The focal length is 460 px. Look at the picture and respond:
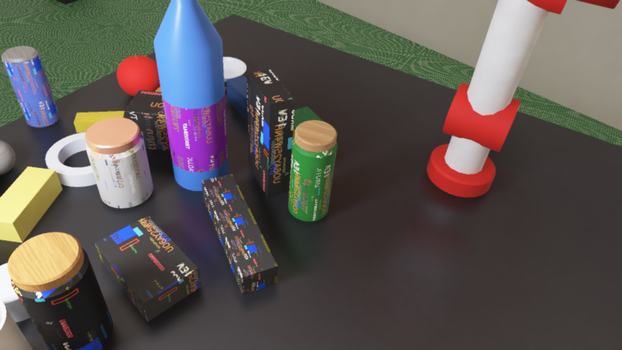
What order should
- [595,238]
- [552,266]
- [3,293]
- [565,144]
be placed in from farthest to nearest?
[565,144], [595,238], [552,266], [3,293]

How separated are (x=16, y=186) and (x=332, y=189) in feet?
1.52

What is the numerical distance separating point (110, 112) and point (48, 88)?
0.10 metres

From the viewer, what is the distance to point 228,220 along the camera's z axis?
0.64m

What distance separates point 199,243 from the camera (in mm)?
656

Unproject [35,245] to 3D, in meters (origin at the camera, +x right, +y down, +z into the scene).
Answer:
(-0.269, 0.069, 0.451)

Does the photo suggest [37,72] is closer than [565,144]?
Yes

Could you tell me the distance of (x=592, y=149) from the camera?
35.61 inches

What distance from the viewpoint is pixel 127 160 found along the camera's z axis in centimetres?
63.7

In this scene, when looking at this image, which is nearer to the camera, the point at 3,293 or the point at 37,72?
the point at 3,293

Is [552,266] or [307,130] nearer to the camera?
[307,130]

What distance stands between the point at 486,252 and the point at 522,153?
0.927 ft

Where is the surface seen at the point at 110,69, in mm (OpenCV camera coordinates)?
(-1079, -570, 2496)

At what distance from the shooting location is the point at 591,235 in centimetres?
72.8

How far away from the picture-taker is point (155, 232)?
614 mm

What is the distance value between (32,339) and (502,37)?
26.89 inches

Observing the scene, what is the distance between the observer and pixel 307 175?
636 millimetres

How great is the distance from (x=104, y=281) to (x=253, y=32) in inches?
30.33

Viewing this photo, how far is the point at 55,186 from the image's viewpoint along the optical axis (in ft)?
2.27

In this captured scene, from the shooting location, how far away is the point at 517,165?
84.8 centimetres

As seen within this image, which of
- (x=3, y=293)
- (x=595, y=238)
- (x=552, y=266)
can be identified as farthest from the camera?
(x=595, y=238)

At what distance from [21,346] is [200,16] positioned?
1.366ft

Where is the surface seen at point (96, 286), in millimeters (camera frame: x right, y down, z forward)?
(-226, 117, 489)
